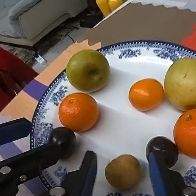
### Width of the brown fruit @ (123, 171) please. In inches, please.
1.1 inches.

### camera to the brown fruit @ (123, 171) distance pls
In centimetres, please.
13.1 centimetres.

